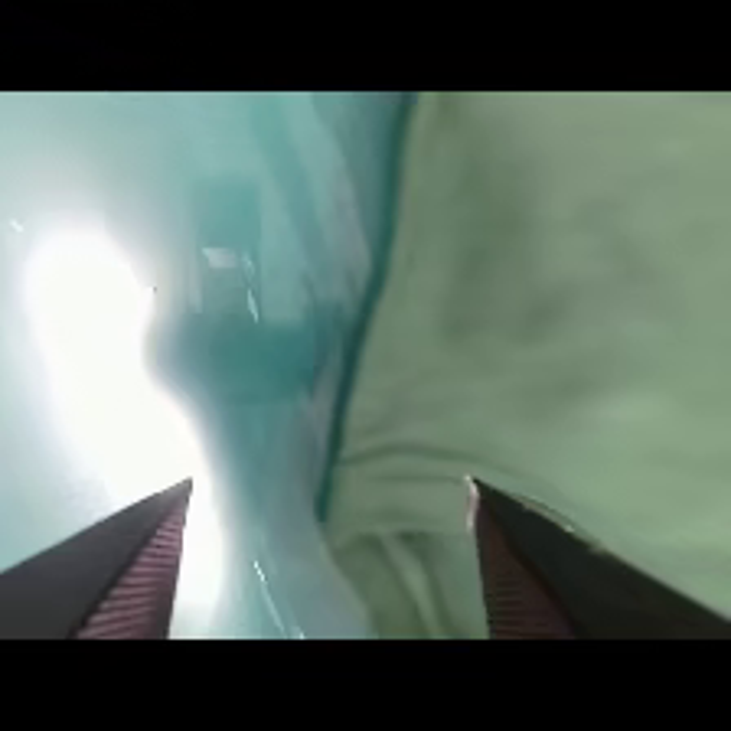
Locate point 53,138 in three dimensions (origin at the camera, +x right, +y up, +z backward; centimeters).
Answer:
(-8.6, 7.2, -23.6)

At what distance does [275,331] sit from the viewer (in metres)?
0.25

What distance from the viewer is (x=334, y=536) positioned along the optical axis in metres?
0.27

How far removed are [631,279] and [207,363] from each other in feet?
0.49

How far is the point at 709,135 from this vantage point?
0.26 m

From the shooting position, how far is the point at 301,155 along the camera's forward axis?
245 mm

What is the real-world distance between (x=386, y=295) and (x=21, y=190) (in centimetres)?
11.8

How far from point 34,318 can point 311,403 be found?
91 millimetres

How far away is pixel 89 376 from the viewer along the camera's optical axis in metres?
0.25

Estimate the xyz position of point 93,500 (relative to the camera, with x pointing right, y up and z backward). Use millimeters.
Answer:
(-80, -40, -254)

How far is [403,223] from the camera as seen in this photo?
256 millimetres

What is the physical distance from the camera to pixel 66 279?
0.24 m

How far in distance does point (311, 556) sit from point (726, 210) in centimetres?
18.4

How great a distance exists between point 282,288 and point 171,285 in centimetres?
3.5

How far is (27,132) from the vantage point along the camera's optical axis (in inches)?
9.23

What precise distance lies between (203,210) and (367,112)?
60 millimetres

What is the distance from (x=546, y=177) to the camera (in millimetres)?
261

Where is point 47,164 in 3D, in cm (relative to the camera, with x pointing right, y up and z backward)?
(-8.8, 6.4, -23.6)
